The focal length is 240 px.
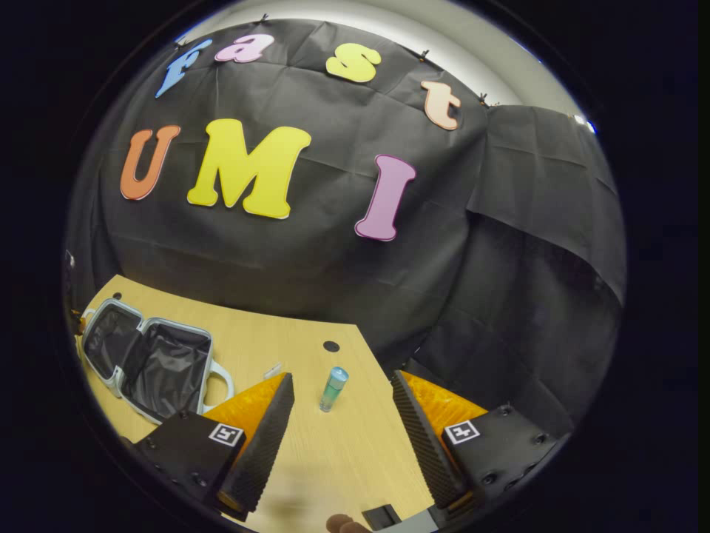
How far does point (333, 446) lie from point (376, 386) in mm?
259

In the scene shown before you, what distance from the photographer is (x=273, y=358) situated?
61.4cm

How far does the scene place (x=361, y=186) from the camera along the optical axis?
2.464 ft

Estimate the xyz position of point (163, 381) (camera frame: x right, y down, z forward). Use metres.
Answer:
(-0.411, 0.269, 0.337)

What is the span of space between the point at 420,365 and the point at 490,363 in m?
0.39

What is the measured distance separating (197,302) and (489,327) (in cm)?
114.1

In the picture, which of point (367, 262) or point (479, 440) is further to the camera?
point (367, 262)

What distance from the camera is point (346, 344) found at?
785 mm

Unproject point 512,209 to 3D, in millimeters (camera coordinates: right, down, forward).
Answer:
(634, -274, 811)

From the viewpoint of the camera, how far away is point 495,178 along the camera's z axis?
0.87 m

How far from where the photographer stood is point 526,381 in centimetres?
65.9

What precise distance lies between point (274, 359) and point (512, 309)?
882mm

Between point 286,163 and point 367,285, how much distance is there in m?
0.56

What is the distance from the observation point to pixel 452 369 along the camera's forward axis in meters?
0.96

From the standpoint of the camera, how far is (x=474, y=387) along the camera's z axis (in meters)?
0.85

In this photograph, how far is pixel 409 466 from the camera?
0.35 meters

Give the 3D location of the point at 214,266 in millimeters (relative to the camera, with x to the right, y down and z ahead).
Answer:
(-457, -9, 699)

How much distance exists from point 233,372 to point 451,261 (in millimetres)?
936

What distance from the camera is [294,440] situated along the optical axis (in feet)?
1.23

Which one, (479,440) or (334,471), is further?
(334,471)

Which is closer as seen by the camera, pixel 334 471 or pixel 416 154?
pixel 334 471

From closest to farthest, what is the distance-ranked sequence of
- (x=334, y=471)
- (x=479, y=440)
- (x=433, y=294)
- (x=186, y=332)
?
(x=479, y=440) < (x=334, y=471) < (x=186, y=332) < (x=433, y=294)

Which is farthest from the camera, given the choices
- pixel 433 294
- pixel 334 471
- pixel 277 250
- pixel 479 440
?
pixel 433 294
